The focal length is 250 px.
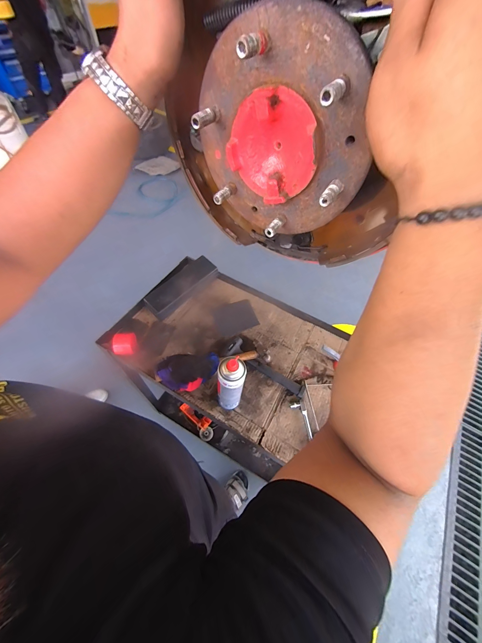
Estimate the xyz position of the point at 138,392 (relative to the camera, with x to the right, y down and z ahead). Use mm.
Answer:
(-683, 472, 1641)

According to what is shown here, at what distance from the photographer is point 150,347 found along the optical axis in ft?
2.579

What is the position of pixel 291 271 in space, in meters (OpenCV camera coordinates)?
(0.479, -0.473, 2.332)

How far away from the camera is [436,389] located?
164mm

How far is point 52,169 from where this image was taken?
0.812 feet

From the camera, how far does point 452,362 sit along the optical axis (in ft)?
0.518

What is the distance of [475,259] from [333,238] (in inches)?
7.73

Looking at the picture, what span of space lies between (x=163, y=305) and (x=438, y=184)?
78.6cm

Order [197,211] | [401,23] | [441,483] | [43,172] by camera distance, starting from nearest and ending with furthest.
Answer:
1. [401,23]
2. [43,172]
3. [441,483]
4. [197,211]

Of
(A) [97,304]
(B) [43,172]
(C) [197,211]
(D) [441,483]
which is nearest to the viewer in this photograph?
(B) [43,172]

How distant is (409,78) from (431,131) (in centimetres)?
2.6

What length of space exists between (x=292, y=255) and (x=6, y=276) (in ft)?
1.223

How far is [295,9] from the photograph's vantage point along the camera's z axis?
169 millimetres

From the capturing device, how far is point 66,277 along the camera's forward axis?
2.026m

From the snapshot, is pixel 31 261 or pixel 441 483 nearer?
pixel 31 261

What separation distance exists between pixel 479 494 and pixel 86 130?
6.697ft

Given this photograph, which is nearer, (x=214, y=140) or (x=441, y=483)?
(x=214, y=140)

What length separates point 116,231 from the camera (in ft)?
7.650

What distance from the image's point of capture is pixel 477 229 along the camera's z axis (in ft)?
0.426

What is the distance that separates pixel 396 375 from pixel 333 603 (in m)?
0.137

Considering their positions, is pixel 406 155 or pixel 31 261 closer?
pixel 406 155

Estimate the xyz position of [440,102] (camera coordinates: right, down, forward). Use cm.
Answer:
(9.0, -10.0, 11.2)

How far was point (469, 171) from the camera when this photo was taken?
0.122 m
